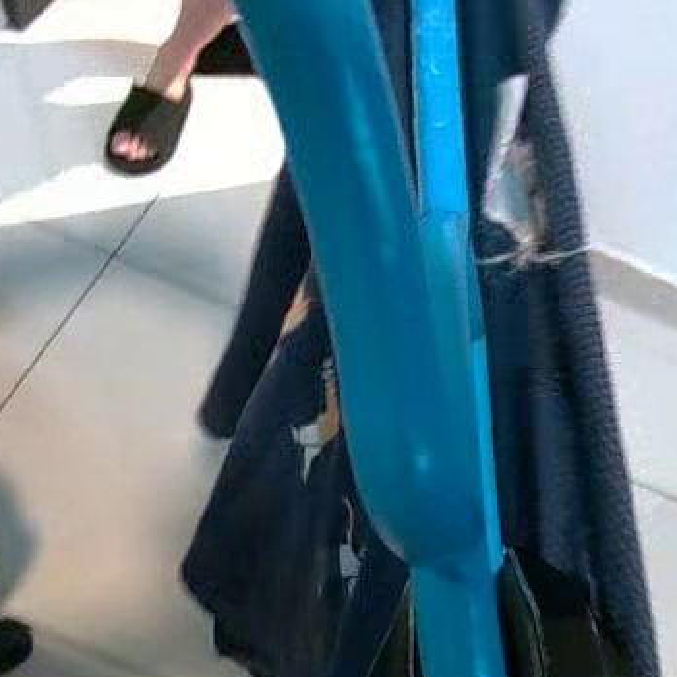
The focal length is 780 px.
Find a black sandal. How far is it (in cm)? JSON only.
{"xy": [153, 118], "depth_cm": 118.3}
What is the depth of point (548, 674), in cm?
7.3
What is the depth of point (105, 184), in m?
1.186
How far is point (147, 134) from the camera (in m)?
1.179
